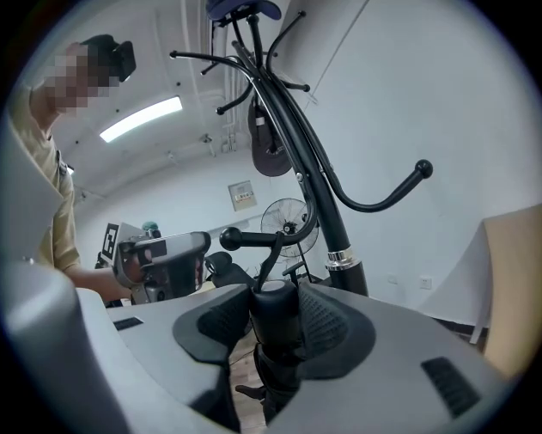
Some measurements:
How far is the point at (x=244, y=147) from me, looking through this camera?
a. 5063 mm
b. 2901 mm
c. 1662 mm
b
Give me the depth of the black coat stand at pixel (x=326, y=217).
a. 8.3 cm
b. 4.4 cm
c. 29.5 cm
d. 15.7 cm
d
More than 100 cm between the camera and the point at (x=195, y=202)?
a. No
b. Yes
b
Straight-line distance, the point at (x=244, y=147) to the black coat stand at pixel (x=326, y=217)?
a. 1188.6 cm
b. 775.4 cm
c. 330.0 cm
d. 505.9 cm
c
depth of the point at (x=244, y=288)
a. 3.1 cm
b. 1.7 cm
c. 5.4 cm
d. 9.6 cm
d
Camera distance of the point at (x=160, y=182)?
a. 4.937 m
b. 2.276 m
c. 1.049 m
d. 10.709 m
b
